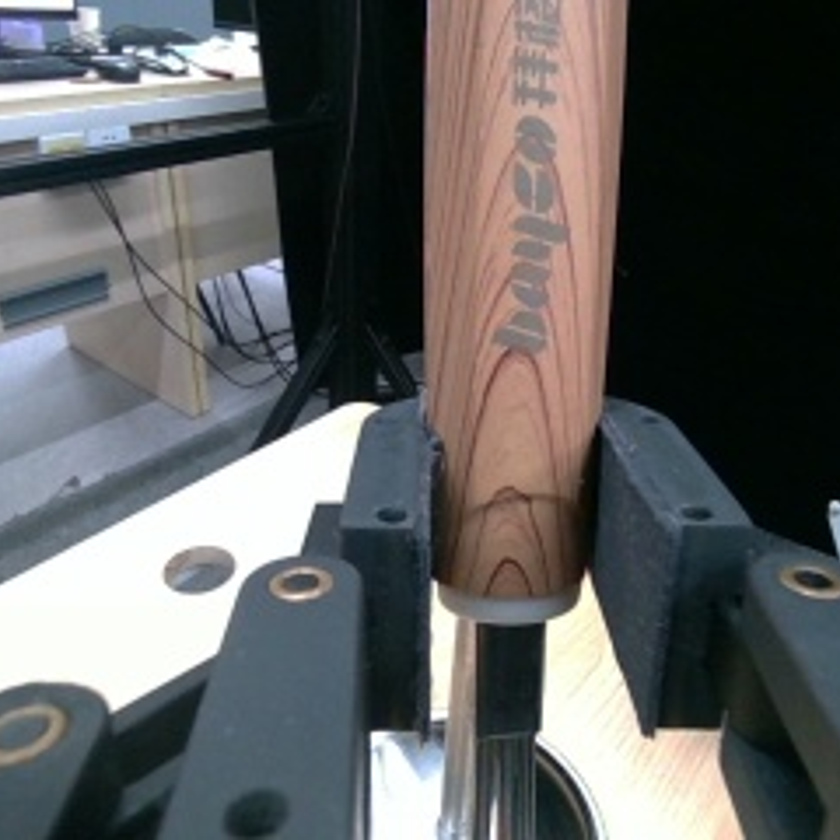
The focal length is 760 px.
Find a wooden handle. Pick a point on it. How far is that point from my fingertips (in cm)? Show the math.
Where the fingertips would meet: pixel (496, 470), depth ≈ 11.4 cm
Wooden handle: pixel (526, 61), depth ≈ 8.6 cm
Forward = object depth - fingertip depth = 8.6 - 11.4 = -2.8 cm
Right of the fingertips ≈ 0.1 cm
Down from the fingertips ≈ -4.8 cm
Distance = √(forward² + right² + down²) = √((-2.8)² + 0.1² + (-4.8)²) = 5.6 cm
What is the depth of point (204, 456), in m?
1.643
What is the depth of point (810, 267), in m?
1.060
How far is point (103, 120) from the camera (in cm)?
132.5
